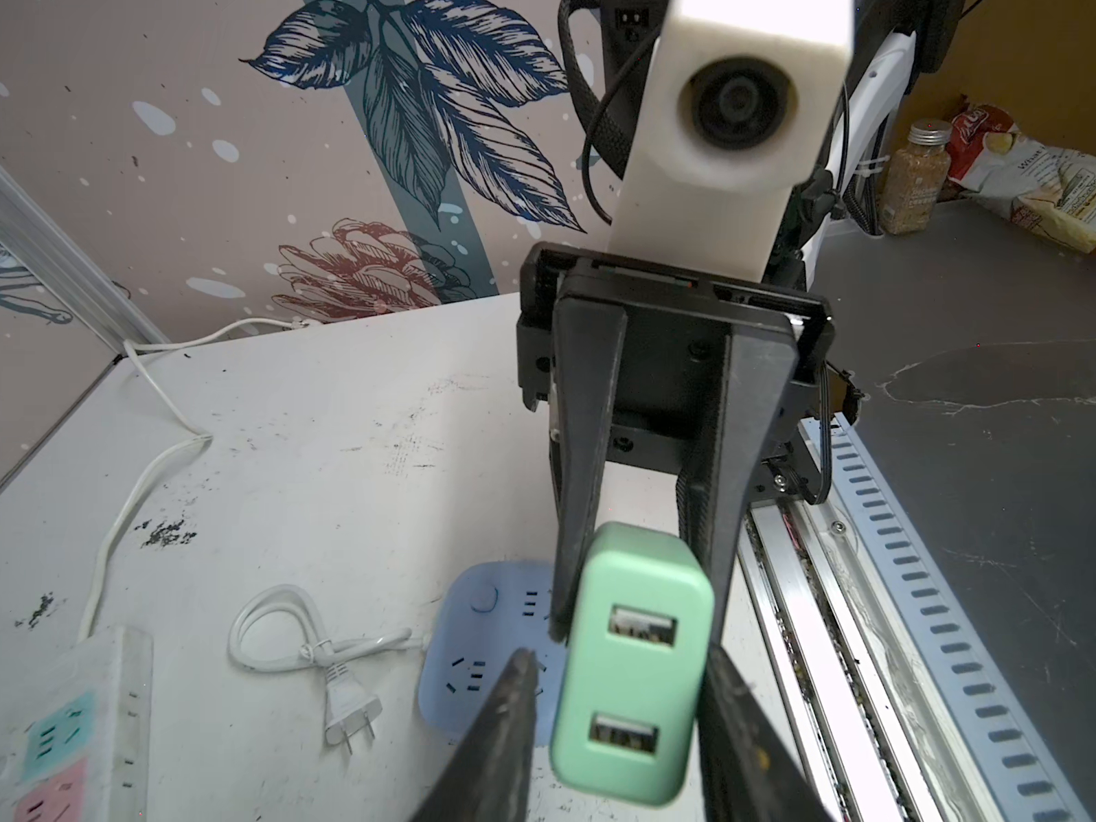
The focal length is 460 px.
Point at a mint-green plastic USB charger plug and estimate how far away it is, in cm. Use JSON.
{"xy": [628, 683], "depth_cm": 8.4}
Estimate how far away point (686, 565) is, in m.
0.088
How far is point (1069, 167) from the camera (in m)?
0.530
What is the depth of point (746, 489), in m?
0.113
